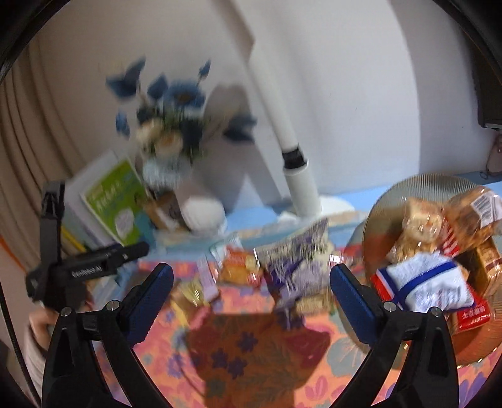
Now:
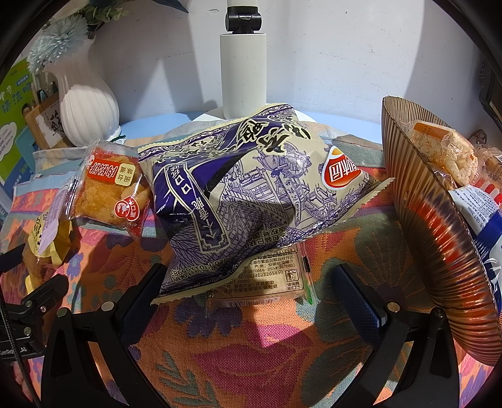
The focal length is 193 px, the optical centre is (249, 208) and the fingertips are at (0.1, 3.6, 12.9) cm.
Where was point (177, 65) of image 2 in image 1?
[257, 175]
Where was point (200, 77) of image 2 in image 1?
[275, 183]
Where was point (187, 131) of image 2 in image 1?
[277, 230]
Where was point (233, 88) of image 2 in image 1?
[298, 200]
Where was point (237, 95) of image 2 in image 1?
[302, 204]
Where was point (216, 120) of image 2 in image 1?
[292, 220]
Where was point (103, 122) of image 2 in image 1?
[216, 219]
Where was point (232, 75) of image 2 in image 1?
[296, 193]
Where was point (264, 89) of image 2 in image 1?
[316, 196]
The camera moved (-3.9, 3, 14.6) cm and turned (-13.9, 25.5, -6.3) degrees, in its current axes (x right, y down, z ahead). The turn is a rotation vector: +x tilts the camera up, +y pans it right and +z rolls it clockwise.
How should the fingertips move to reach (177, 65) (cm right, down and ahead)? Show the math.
Match in image 1: (257, 175)
Lens distortion: too large to triangulate
Estimated depth ≈ 19.5 cm
Right of the camera ≈ -9.9 cm
Down from the camera ≈ -19.4 cm
From the fingertips = (right, down, depth) − fingertips = (-9.9, -19.4, 19.5) − (0.1, 3.6, 12.9) = (-10.0, -23.0, 6.6) cm
Between the fingers? no
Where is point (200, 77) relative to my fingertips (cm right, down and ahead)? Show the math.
Match in image 1: (275, 183)
Lens distortion: too large to triangulate
Estimated depth ≈ 21.4 cm
Right of the camera ≈ -6.8 cm
Down from the camera ≈ -17.9 cm
From the fingertips = (right, down, depth) − fingertips = (-6.8, -17.9, 21.4) − (0.1, 3.6, 12.9) = (-6.9, -21.5, 8.5) cm
Between the fingers? no
